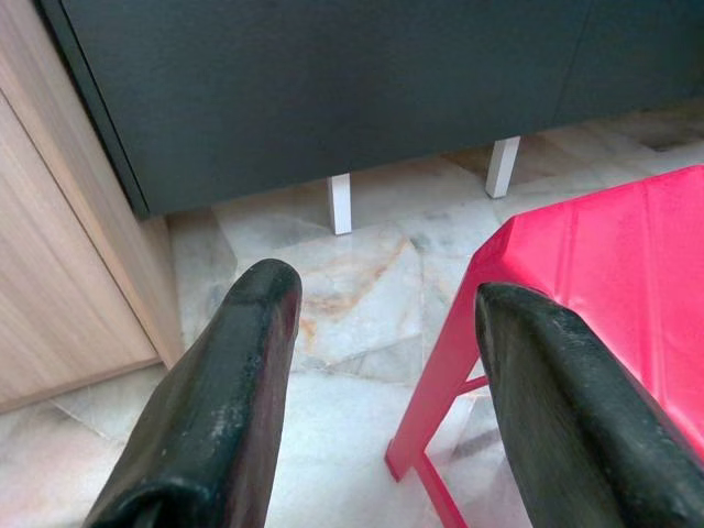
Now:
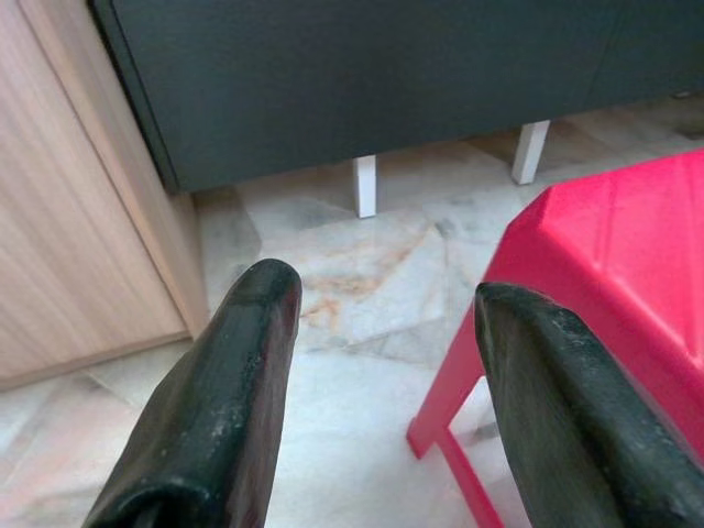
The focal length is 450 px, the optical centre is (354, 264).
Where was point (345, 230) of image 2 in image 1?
[322, 248]
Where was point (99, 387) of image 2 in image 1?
[67, 418]
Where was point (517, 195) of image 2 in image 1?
[491, 209]
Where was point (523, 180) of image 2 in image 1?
[496, 195]
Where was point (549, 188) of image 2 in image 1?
[512, 218]
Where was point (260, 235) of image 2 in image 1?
[235, 255]
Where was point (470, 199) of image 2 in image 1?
[445, 214]
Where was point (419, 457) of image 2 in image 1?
[398, 479]
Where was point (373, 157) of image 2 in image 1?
[348, 175]
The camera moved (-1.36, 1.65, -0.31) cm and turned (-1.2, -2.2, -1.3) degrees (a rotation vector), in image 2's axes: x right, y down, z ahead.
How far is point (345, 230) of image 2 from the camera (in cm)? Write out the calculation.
Same point in image 1: (322, 248)
Lens distortion: small
With the camera's turn undone = (322, 248) rotated by (1.2, 2.2, 1.3) degrees = (340, 238)
Parallax in y = 238 - 230 = 8 px, too small to triangulate
Depth ≈ 95.9 cm
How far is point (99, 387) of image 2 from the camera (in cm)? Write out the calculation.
Same point in image 1: (67, 418)
Lens distortion: small
With the camera's turn undone = (67, 418) rotated by (1.2, 2.2, 1.3) degrees = (89, 398)
Parallax in y = 398 - 387 = 11 px
Pixels from centre = 398 - 264 = 134 px
Depth = (focal length * move down - pixels from centre * move ahead) / parallax = (450 * 1.65 - 134 * (-0.31)) / 11 = (742.5 - (-41.54)) / 11 = 784.04 / 11 = 71.3 cm
